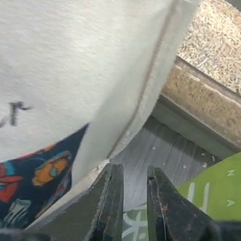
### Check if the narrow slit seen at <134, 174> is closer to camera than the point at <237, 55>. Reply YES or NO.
YES

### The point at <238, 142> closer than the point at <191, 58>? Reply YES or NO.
YES

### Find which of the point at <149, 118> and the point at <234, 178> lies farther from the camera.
the point at <149, 118>

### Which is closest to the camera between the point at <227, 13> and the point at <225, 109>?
the point at <225, 109>

